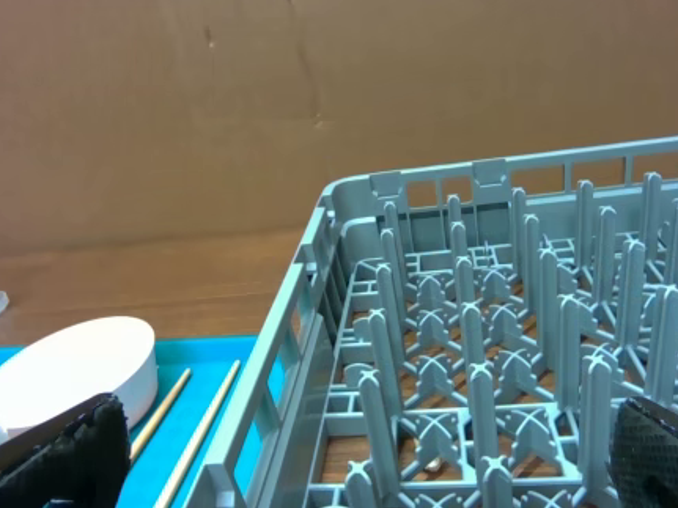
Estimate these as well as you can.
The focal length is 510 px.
Is the chopstick seen at [169, 494] to the right of the grey dish rack seen at [626, 299] or to the left of it, in the image?
Answer:
left
Which way does the chopstick seen at [169, 494] have to go in the picture to reach the grey dish rack seen at [626, 299]? Up or down?
Answer:
up
